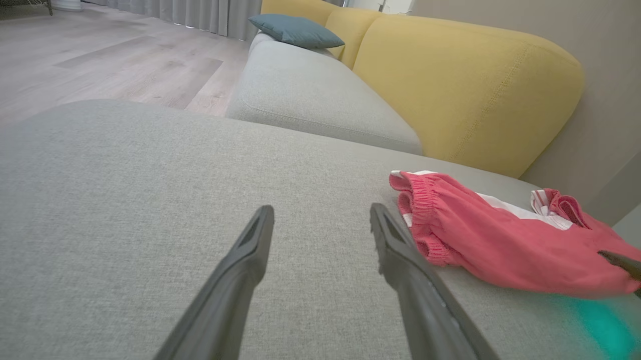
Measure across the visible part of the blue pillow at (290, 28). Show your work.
Actual size ≈ 65.5 cm
Edge pixels: (250, 17), (344, 44)
Size in the image = √((344 - 250)² + (44 - 17)²) = 98 px
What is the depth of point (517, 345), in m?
0.205
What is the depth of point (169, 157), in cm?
27.1
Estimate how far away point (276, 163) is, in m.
0.313
